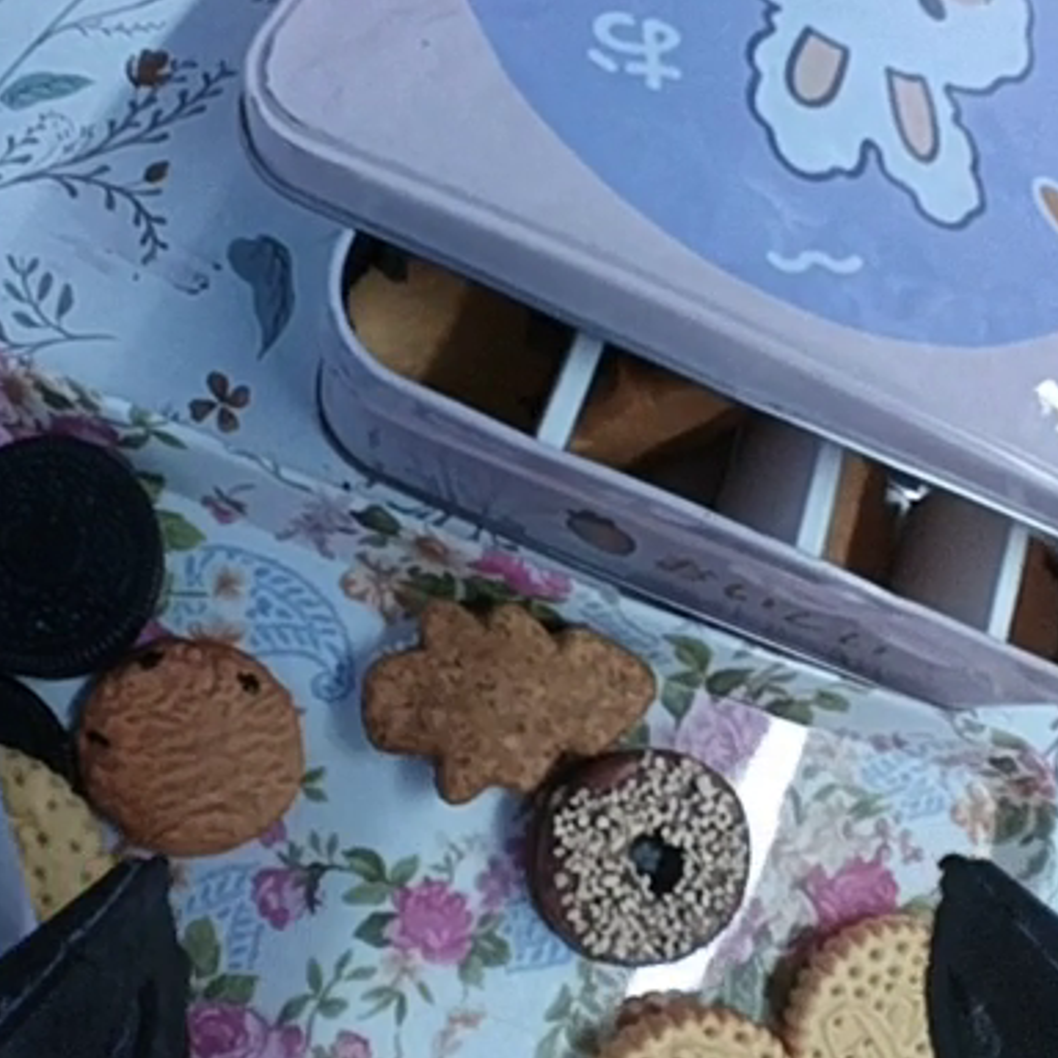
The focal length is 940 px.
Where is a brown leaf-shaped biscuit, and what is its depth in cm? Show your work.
Location: (494, 698)
Edge pixels: (423, 625), (563, 753)
Apparent size = √((563 - 423)² + (753 - 625)²) = 190 px
Actual size ≈ 3.6 cm
Depth = focal length × actual size / apparent size = 940 × 3.6 / 190 = 17.8 cm
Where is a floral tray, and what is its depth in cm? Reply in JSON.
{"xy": [378, 973], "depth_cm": 16.0}
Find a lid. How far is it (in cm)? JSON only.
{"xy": [714, 73], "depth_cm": 15.2}
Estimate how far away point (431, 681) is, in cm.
16.8
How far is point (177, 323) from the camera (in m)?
0.187
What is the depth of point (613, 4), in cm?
15.1
